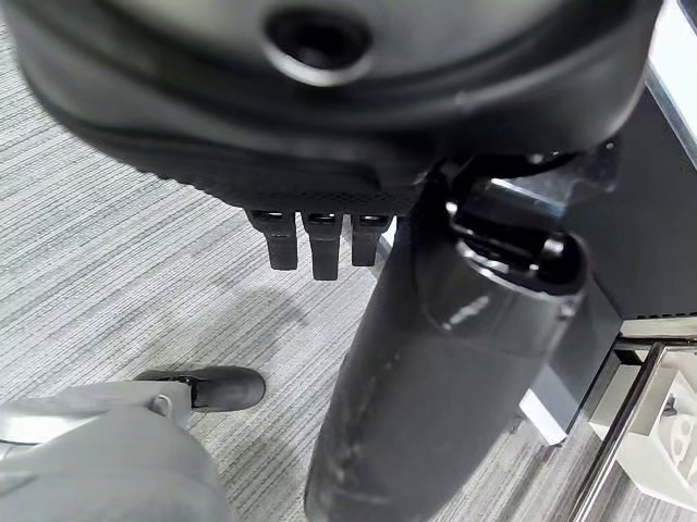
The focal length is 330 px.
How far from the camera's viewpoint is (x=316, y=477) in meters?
0.108

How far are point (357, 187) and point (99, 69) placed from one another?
0.044m

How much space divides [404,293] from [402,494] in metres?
0.058

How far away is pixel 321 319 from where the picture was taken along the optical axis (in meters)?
0.641

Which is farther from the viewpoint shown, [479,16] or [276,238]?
[276,238]

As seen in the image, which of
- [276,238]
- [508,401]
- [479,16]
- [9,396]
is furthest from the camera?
[9,396]

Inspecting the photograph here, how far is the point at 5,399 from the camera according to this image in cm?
48.2

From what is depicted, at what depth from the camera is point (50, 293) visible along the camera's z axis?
20.50 inches

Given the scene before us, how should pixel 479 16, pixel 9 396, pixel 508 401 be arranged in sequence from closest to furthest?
1. pixel 479 16
2. pixel 508 401
3. pixel 9 396

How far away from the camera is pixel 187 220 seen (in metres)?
0.594

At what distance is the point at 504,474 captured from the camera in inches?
26.71

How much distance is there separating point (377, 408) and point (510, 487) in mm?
777

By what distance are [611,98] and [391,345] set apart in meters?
0.060

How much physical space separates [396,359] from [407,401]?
0.037ft

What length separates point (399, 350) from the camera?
7.4 cm

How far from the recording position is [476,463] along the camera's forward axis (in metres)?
0.083

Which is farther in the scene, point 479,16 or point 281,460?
point 281,460

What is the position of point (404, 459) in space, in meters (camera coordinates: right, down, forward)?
(0.010, 0.047, 0.084)

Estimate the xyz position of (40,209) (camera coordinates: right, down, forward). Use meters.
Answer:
(-0.526, -0.105, 0.534)

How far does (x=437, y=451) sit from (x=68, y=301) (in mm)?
661

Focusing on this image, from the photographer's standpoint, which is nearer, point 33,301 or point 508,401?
point 508,401

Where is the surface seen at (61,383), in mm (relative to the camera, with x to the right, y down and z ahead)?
(-467, 168, 507)

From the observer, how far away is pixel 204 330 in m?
0.575
